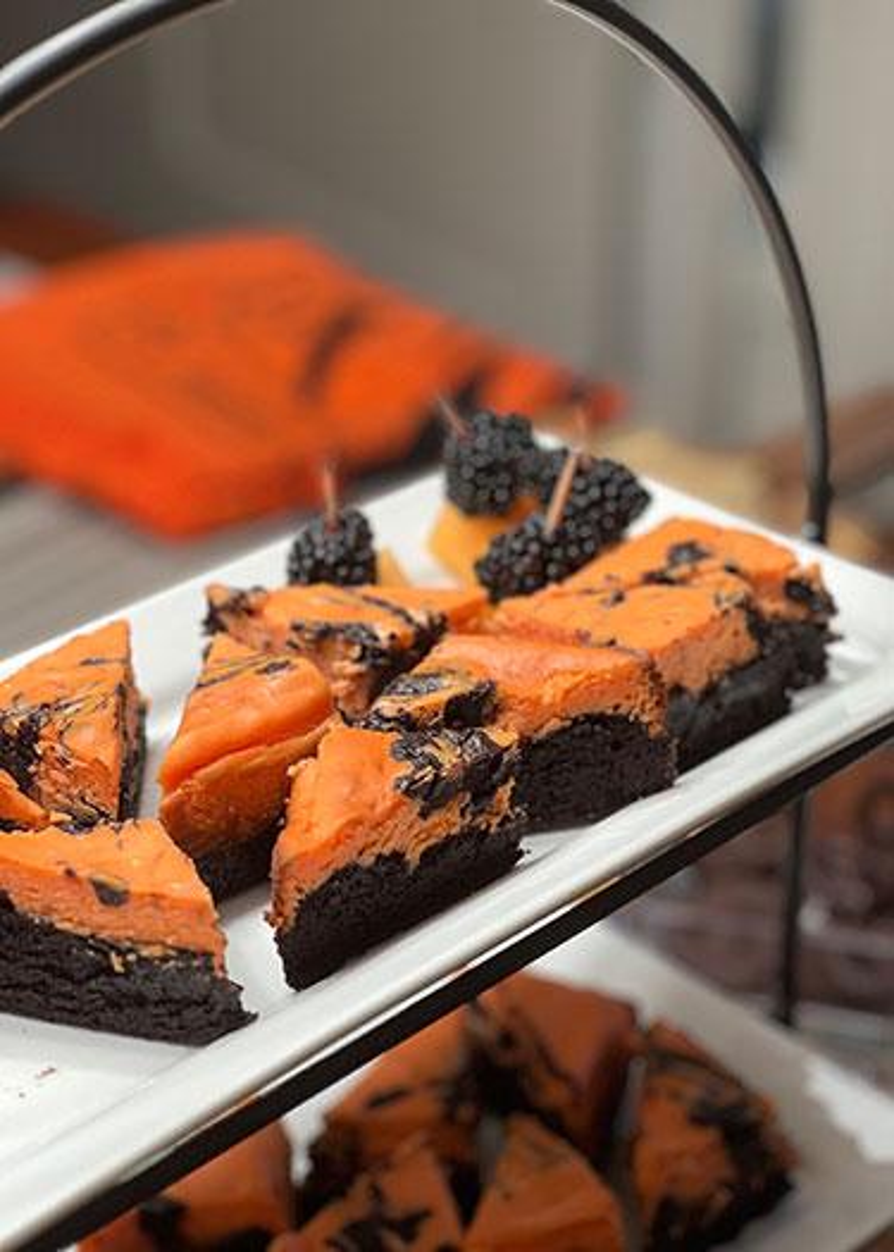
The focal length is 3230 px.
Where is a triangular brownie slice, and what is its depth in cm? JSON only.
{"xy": [549, 719], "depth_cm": 57.8}
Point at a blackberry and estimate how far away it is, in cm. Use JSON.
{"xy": [594, 494], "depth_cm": 64.3}
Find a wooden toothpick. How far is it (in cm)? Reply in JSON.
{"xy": [561, 492], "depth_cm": 64.0}
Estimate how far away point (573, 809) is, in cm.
58.2
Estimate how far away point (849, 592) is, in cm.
64.8
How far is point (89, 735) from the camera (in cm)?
56.2
